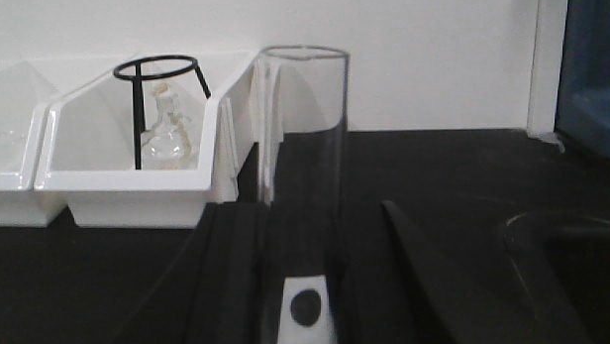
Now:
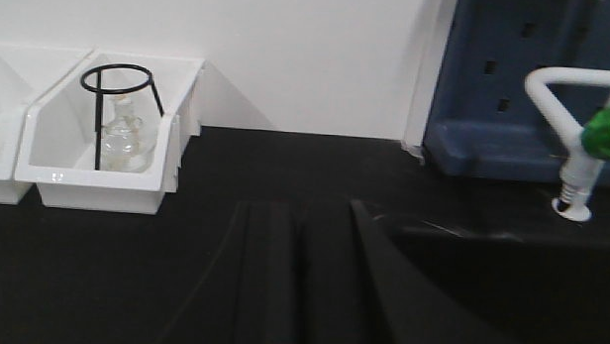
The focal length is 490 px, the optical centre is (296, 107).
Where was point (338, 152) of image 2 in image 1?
[440, 146]
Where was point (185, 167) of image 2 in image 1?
[246, 174]
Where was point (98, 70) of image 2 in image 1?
[136, 64]
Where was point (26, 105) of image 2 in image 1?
[49, 102]
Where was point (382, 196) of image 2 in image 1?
[515, 191]
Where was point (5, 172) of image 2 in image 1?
[23, 181]
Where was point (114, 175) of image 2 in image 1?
[153, 175]
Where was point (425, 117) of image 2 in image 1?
[553, 91]
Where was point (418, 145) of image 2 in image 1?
[550, 130]
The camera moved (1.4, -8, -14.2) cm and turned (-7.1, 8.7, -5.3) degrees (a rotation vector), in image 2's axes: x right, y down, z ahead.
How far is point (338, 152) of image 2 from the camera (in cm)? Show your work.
Same point in image 1: (440, 146)
Lens distortion: small
Corrected for the turn = (440, 146) rotated by (7.1, -8.7, 5.3) degrees = (360, 94)
Parallax in y = 94 - 152 = -58 px
Pixels from centre = 94 - 107 = -13 px
Depth = (focal length * move down - pixels from centre * move ahead) / parallax = (490 * (-8) - (-13) * (-14.2)) / (-58) = (-3920 - 184.6) / (-58) = -4104.6 / (-58) = 70.8 cm
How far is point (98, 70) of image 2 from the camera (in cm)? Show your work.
Same point in image 1: (136, 64)
Lens distortion: small
Corrected for the turn = (136, 64) rotated by (7.1, -8.7, 5.3) degrees = (52, -23)
Parallax in y = -23 - 70 = -93 px
Pixels from centre = -23 - 107 = -130 px
Depth = (focal length * move down - pixels from centre * move ahead) / parallax = (490 * (-8) - (-130) * (-14.2)) / (-93) = (-3920 - 1846) / (-93) = -5766 / (-93) = 62.0 cm
